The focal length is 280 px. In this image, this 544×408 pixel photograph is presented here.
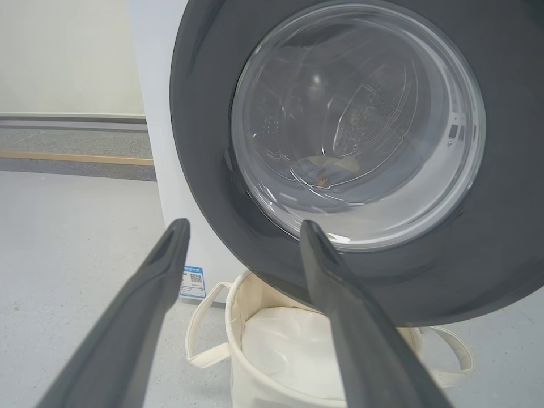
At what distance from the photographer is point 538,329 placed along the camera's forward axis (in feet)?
2.272

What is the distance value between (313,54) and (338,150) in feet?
0.494

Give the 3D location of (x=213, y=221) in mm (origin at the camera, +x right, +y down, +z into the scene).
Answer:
(-97, 29, 467)

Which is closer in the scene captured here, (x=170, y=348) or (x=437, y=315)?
(x=437, y=315)

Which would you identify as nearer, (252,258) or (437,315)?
(437,315)

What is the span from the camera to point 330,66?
15.13 inches

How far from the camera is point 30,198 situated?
3.541 feet

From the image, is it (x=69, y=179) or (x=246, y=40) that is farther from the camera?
(x=69, y=179)

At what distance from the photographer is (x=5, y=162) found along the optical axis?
1.239m

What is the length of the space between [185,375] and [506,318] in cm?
78.6

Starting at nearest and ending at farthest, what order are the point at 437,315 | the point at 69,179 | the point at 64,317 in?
1. the point at 437,315
2. the point at 64,317
3. the point at 69,179

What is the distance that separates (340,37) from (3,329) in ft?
3.093

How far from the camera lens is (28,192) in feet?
3.654

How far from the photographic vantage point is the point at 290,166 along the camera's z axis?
47.5 cm

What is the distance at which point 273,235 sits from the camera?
471 mm

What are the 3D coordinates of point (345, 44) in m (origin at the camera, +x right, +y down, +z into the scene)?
(0.098, -0.210, 0.364)

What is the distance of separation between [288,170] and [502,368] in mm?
636

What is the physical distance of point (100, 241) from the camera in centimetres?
88.7

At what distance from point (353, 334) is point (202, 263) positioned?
1.838 ft

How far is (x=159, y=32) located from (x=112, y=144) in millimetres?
1108

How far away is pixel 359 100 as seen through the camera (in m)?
0.406

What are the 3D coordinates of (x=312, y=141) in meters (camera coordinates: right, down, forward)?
(0.066, -0.100, 0.453)

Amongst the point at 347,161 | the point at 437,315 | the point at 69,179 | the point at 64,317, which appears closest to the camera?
the point at 437,315
